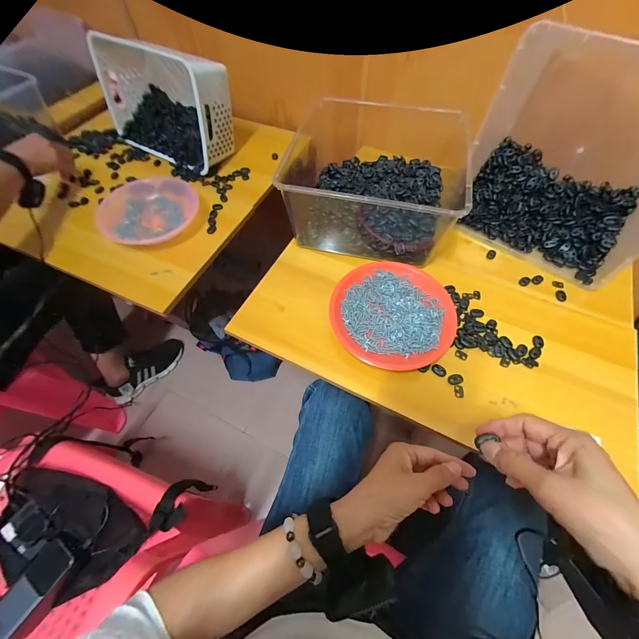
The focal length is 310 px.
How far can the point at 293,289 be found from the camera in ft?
1.766

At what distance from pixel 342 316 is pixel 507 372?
0.856 ft

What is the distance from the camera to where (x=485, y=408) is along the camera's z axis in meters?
0.430

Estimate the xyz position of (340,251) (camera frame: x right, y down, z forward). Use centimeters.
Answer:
(4.0, -12.6, 56.2)

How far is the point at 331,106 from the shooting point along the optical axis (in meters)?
0.728

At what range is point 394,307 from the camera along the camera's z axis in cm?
50.3

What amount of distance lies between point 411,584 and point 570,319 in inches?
18.89

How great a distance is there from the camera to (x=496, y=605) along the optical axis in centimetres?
37.4

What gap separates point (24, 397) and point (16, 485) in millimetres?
241

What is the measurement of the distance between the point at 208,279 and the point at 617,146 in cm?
91.7

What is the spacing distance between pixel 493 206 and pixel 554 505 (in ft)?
1.727

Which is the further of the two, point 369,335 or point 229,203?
point 229,203

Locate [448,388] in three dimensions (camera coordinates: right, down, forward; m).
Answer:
(0.189, 0.101, 0.447)

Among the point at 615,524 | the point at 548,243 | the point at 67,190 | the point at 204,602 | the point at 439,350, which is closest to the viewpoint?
the point at 615,524

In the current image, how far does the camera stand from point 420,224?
55.4cm

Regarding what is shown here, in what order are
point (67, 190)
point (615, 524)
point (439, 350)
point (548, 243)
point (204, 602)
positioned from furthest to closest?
point (67, 190)
point (548, 243)
point (439, 350)
point (204, 602)
point (615, 524)

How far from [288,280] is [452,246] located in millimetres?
324

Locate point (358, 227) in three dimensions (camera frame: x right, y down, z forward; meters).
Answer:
(0.072, -0.171, 0.568)

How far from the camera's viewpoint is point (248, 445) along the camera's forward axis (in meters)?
0.906

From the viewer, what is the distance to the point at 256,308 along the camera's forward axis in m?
0.508

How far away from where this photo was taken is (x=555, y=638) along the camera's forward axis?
2.419ft

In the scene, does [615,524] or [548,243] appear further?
[548,243]
